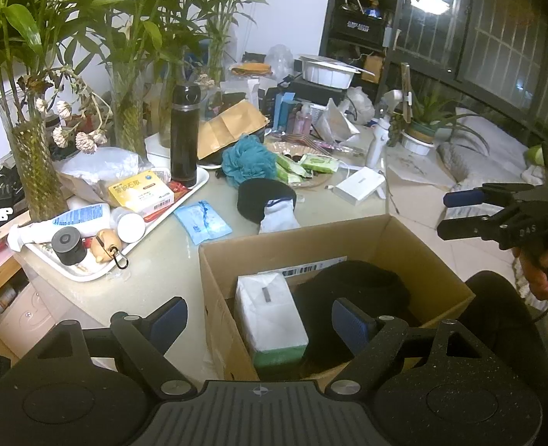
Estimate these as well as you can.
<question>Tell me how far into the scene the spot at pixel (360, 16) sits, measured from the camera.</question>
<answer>About 1.181 meters</answer>
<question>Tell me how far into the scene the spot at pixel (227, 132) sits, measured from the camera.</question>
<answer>About 0.701 meters</answer>
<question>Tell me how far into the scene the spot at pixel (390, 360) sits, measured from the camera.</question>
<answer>About 0.069 meters</answer>
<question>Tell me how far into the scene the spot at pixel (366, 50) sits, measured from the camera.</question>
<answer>About 1.360 meters</answer>
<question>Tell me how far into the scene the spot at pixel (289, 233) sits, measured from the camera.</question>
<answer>About 0.308 meters</answer>
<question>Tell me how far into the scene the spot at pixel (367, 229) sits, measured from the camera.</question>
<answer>About 0.361 meters</answer>
